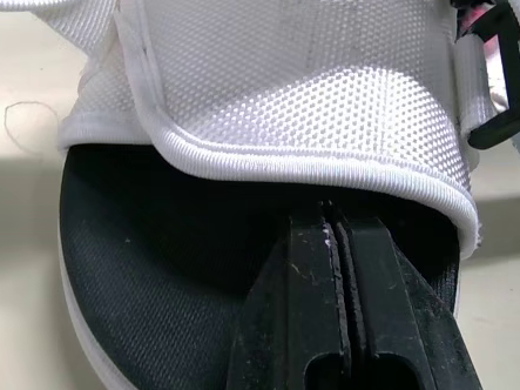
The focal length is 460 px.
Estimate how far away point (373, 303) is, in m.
0.060
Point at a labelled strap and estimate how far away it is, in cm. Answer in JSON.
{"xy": [472, 80], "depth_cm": 9.7}
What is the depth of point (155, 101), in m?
0.087
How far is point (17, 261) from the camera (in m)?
0.116
